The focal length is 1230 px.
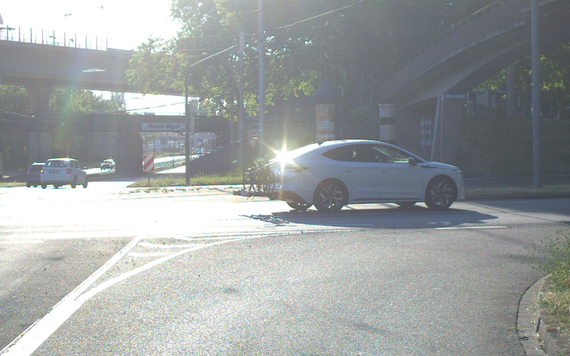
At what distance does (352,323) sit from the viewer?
35.0 feet

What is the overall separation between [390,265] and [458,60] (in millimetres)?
50311

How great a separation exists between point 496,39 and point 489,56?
5486mm

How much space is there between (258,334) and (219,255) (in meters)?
7.11

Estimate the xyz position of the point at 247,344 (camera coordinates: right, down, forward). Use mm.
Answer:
(-287, 1283, 9530)

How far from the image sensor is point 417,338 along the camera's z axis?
10.1 metres

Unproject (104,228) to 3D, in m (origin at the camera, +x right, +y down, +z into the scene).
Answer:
(-3.33, 0.92, 22.63)

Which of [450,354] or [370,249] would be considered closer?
[450,354]

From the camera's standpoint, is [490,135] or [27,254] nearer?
[27,254]

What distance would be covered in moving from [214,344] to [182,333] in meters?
0.63

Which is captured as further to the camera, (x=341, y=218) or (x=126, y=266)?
(x=341, y=218)

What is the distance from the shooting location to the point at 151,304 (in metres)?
11.8

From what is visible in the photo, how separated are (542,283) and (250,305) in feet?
12.9

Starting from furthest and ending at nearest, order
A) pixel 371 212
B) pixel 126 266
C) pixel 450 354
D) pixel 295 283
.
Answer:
pixel 371 212
pixel 126 266
pixel 295 283
pixel 450 354

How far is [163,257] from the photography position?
55.0 feet

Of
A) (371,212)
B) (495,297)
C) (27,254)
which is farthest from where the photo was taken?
(371,212)

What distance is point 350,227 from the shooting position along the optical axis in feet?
74.7

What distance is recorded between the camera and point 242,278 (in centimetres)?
1427

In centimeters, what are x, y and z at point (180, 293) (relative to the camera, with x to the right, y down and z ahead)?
(-110, 120, 1284)

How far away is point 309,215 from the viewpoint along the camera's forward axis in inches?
1022

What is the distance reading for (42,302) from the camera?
12.0 m

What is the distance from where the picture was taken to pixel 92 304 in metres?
11.9

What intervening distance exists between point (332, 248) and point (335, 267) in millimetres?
2808
